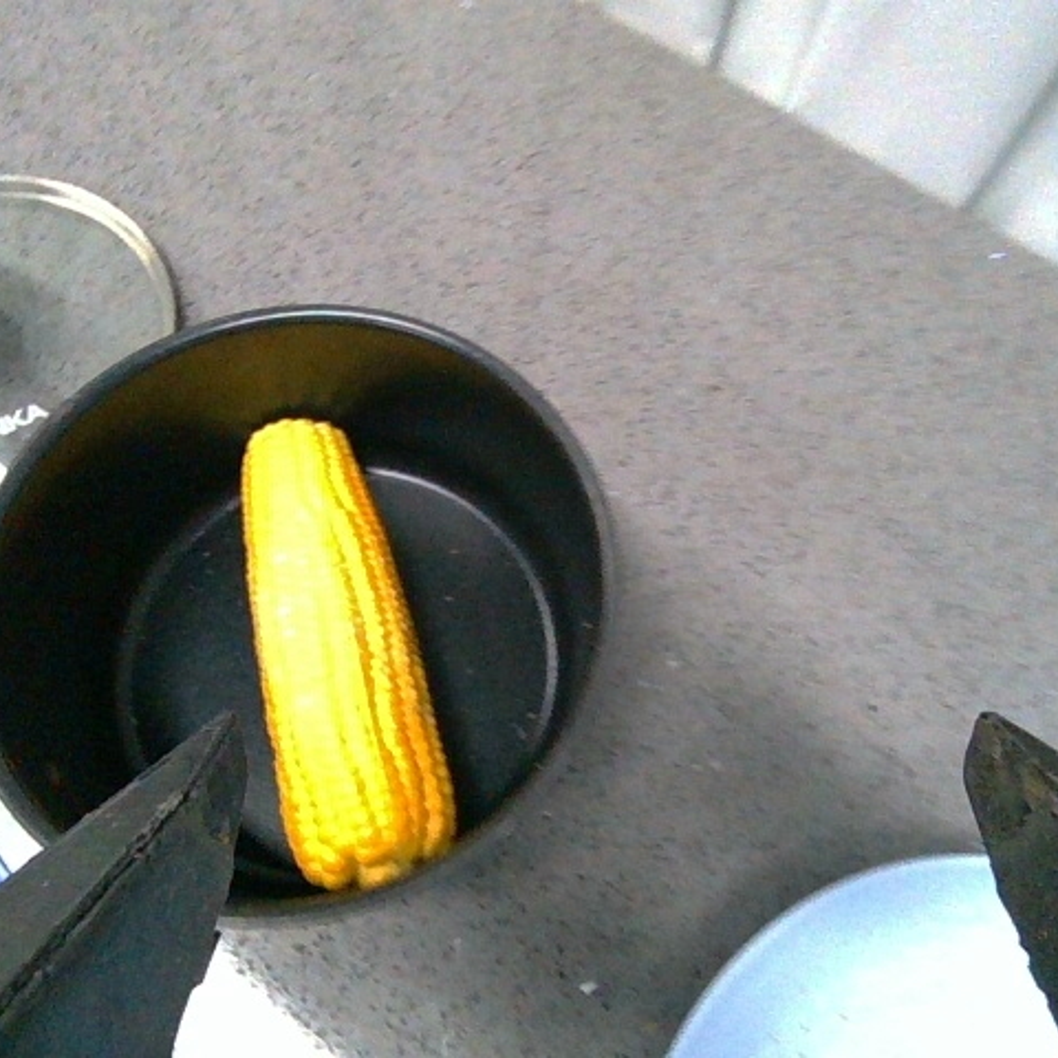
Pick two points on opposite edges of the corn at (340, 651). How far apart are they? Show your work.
Actual size ≈ 4.8 cm
Edges: (259, 665), (416, 639)
Size in the image = √((416 - 259)² + (665 - 639)²) = 159 px
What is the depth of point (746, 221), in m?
0.40
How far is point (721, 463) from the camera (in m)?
0.35
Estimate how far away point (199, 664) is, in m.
0.30
